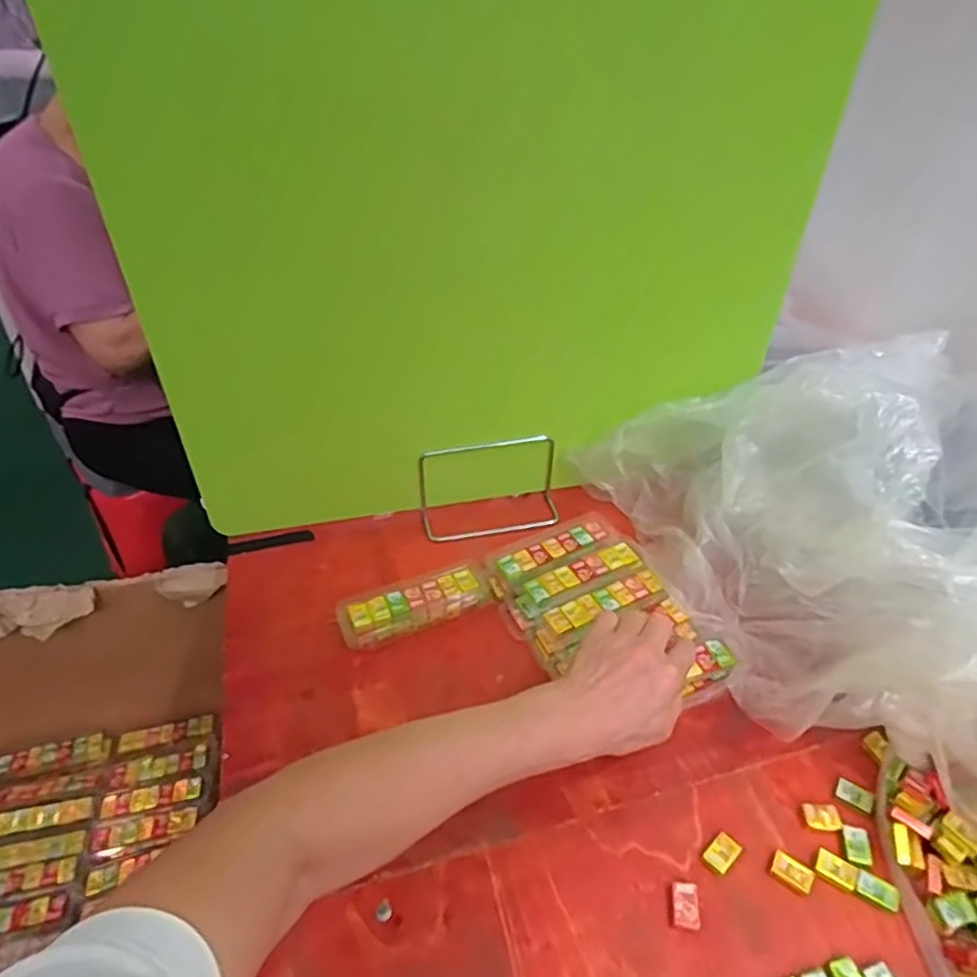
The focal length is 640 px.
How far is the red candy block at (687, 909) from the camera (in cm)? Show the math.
Edges: (683, 881), (687, 930)
Actual span ≈ 3.2 cm
Span in pixels = sqrt((687 - 683)^2 + (930 - 881)^2) = 49 px
Depth = focal length * actual span / span in pixels = 640 * 3.2 / 49 = 41.8 cm
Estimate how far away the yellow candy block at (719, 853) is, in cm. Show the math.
Edges: (733, 838), (709, 868)
Actual span ≈ 2.8 cm
Span in pixels = sqrt((733 - 709)^2 + (868 - 838)^2) = 38 px
Depth = focal length * actual span / span in pixels = 640 * 2.8 / 38 = 47.2 cm
